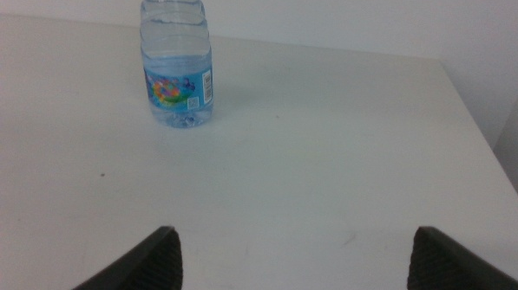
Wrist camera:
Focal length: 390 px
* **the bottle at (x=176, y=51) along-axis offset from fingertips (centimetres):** 27
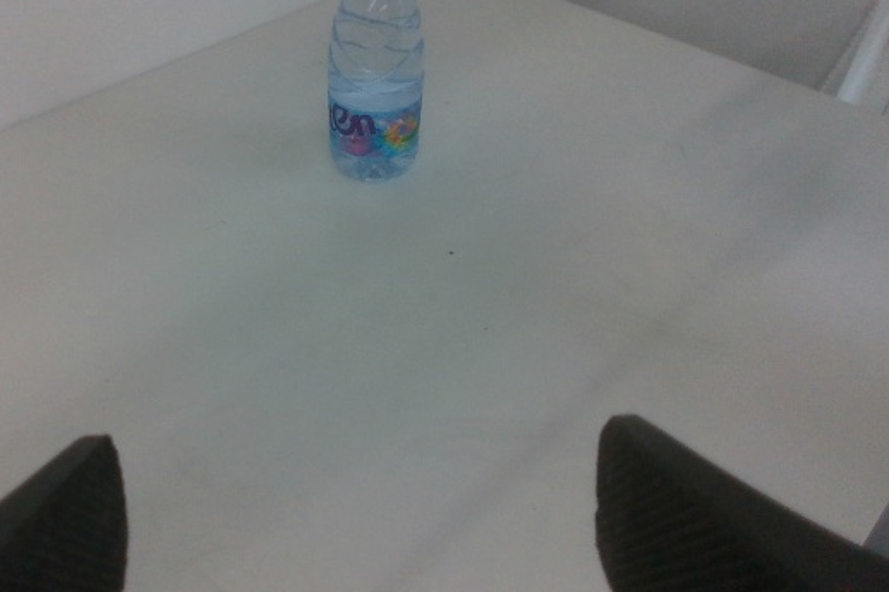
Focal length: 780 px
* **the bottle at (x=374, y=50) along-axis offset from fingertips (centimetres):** 42
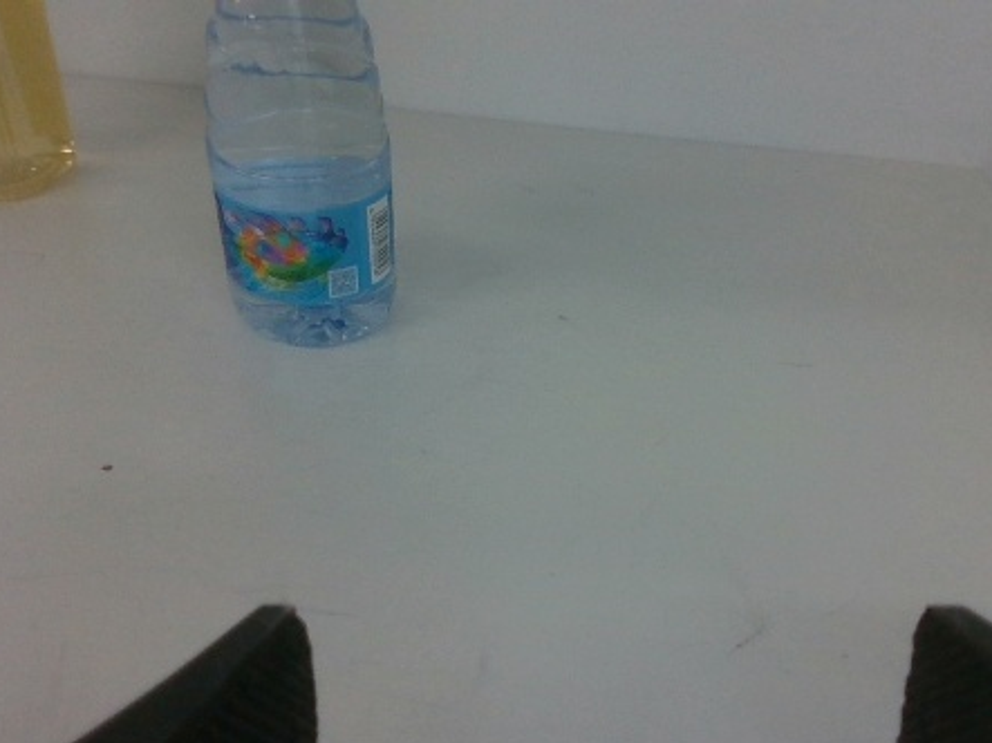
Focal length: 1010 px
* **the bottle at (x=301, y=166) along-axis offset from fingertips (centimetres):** 26
